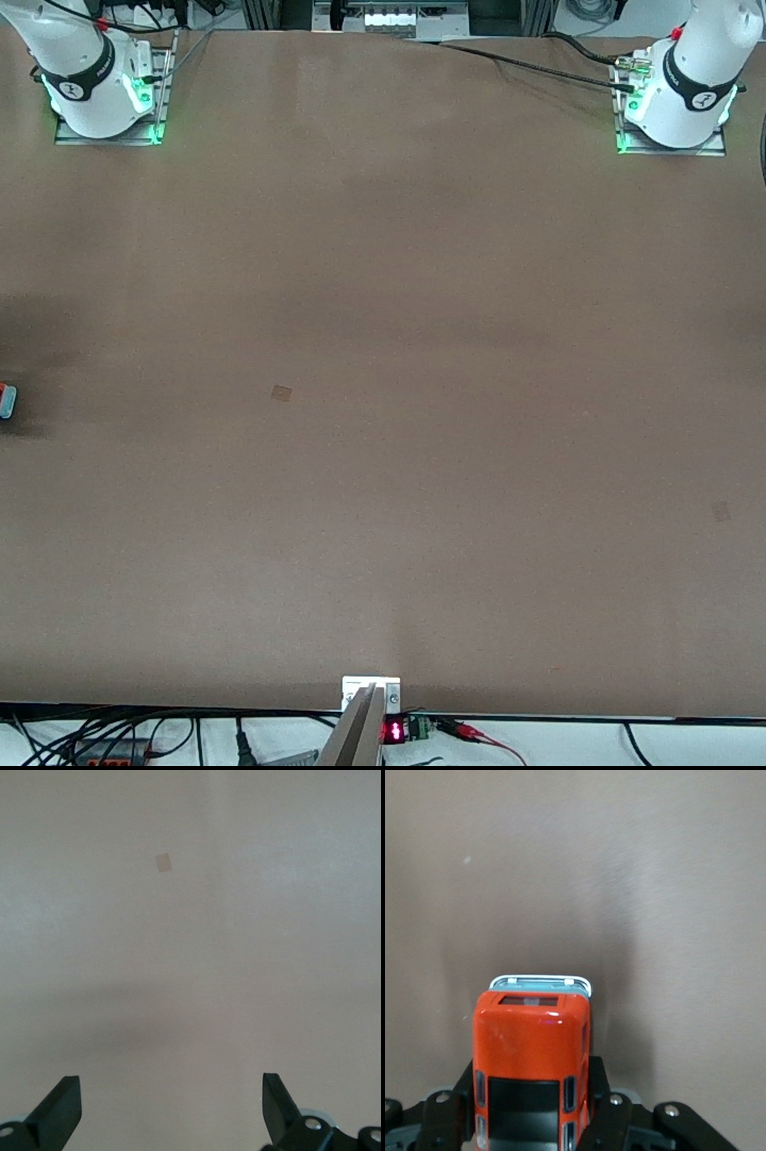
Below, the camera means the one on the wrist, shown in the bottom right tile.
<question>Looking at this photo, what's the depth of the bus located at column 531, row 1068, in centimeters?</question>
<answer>11.5 cm or so.</answer>
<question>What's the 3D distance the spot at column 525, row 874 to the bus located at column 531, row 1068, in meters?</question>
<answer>0.098 m or so.</answer>
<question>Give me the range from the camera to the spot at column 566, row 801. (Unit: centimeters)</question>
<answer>Depth: 15.6 cm.</answer>
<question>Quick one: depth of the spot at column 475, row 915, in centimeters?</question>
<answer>16.4 cm or so.</answer>
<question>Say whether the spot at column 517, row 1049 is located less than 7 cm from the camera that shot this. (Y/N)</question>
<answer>N</answer>
